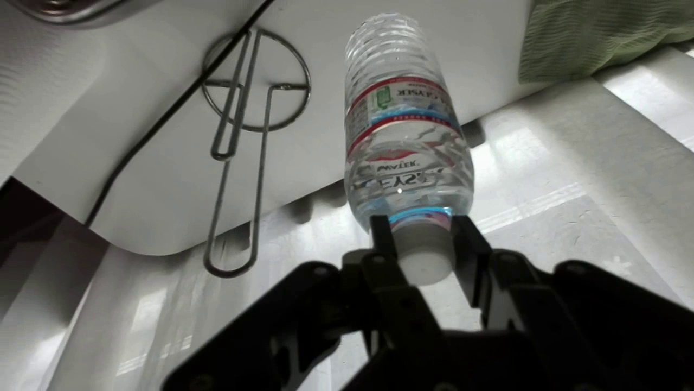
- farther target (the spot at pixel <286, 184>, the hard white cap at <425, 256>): The spot at pixel <286, 184>
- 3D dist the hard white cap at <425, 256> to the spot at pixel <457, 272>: 0.6 inches
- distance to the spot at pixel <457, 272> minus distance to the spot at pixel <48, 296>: -22.7 inches
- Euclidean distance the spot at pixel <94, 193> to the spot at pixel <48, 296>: 12.9 inches
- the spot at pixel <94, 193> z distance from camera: 21.9 inches
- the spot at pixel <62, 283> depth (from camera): 30.2 inches
